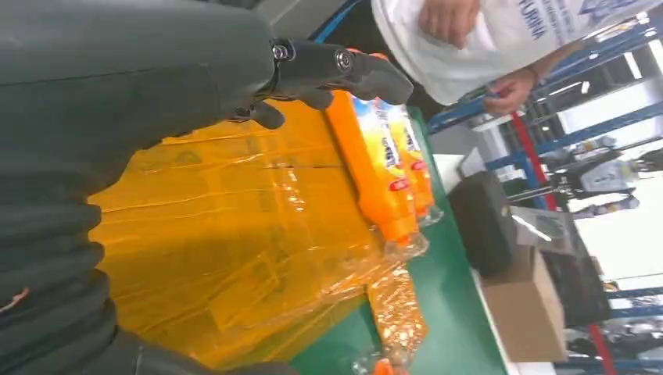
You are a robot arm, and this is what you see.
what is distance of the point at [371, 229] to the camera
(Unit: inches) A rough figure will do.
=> The camera is 19in from the point at [371, 229].
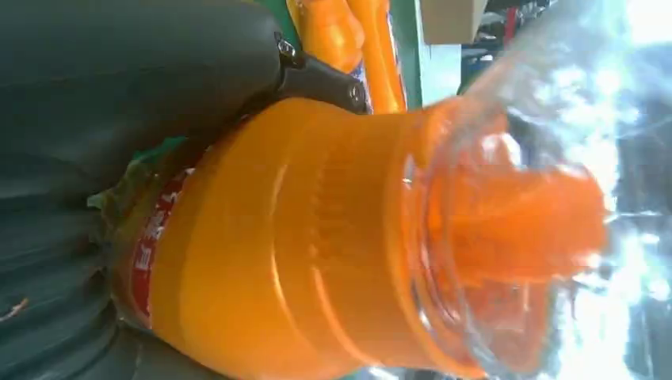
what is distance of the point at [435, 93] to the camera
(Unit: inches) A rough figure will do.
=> The camera is 42in from the point at [435, 93].
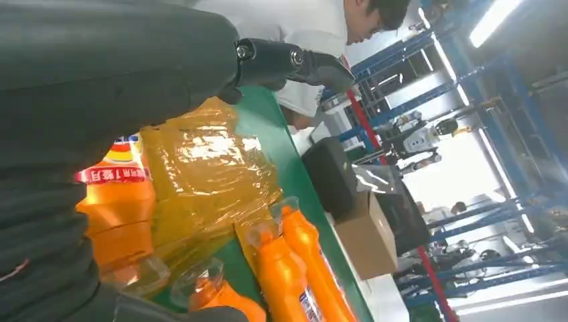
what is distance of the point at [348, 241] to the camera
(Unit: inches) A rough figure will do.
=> The camera is 36in from the point at [348, 241].
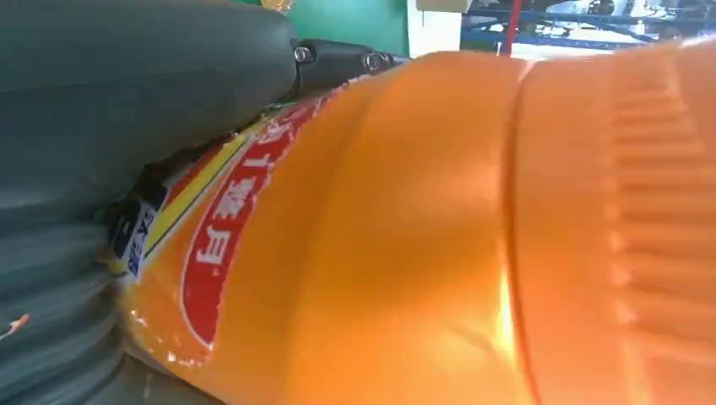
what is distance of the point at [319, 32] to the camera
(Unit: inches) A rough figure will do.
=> The camera is 21in from the point at [319, 32].
